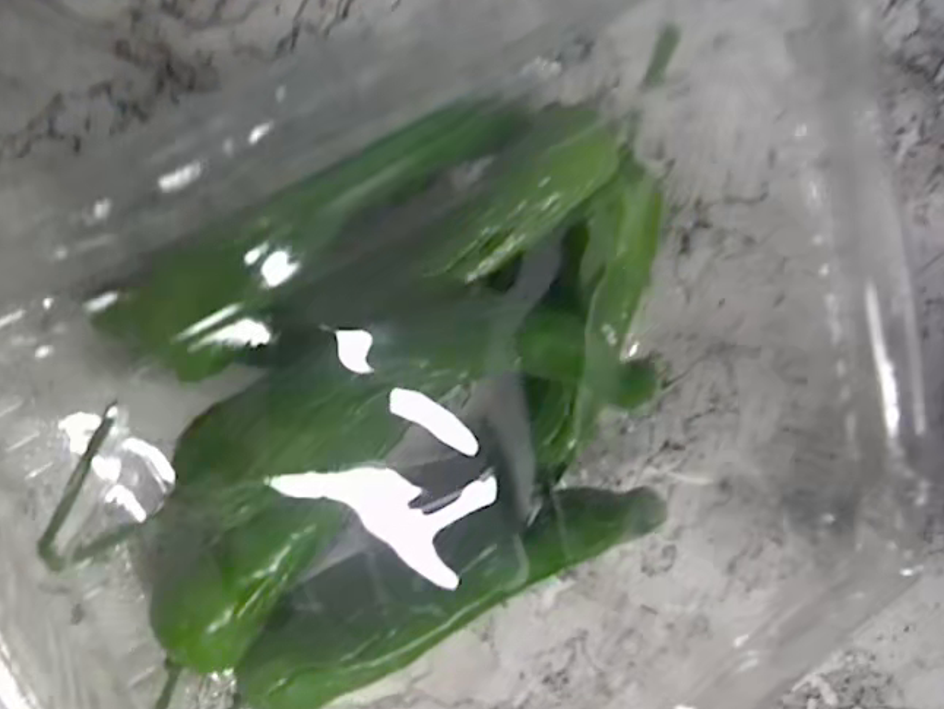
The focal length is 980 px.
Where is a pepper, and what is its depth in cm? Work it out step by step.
Pixel: (368, 614)
Endpoints: (237, 685), (609, 491)
Apparent span = sqrt((609 - 237)^2 + (685 - 491)^2) = 420 px
Actual span ≈ 8.5 cm
Distance = focal length * actual span / apparent span = 980 * 8.5 / 420 = 19.8 cm
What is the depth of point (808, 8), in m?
0.24
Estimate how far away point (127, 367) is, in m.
0.18
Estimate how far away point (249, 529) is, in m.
0.17
